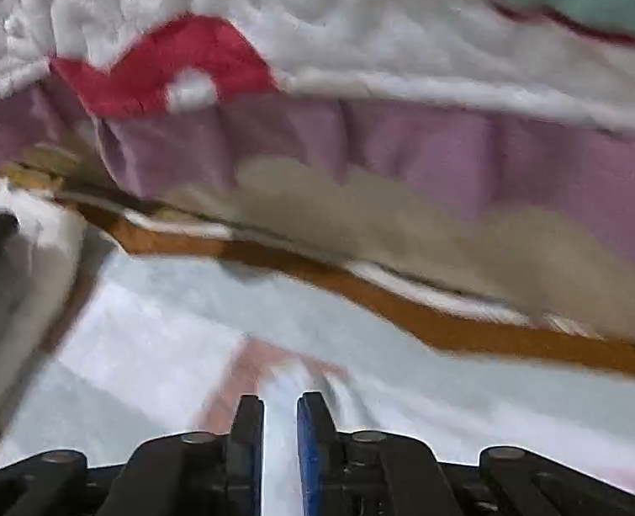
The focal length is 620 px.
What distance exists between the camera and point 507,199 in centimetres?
21.3

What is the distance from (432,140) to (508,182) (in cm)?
2.9

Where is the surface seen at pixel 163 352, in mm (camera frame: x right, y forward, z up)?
(-89, 354, -54)

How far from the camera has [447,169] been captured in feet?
0.715

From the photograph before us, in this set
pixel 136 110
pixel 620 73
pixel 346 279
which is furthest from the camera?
pixel 346 279

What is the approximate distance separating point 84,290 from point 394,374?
0.236m

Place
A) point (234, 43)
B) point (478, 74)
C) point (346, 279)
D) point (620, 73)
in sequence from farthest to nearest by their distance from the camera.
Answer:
point (346, 279) > point (234, 43) > point (478, 74) > point (620, 73)

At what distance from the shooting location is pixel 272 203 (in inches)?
13.19

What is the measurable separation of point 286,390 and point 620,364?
159mm

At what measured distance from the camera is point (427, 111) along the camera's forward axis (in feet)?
0.654

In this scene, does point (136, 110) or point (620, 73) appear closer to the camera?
point (620, 73)

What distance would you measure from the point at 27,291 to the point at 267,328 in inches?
6.68

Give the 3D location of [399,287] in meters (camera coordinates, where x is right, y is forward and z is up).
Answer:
(0.041, 0.315, -0.015)

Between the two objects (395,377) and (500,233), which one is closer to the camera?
(500,233)

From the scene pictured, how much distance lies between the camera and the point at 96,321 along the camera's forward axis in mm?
393

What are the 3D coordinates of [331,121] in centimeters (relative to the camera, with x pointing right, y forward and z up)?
(0.6, 23.2, 5.1)

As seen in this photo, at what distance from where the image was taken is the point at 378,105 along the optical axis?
21.2 centimetres

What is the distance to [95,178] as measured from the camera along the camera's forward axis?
0.431m

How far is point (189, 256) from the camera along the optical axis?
1.283 ft

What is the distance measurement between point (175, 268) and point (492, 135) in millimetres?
252

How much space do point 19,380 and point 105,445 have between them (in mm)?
106

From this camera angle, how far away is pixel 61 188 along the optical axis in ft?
1.429

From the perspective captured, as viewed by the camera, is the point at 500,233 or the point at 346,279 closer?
the point at 500,233
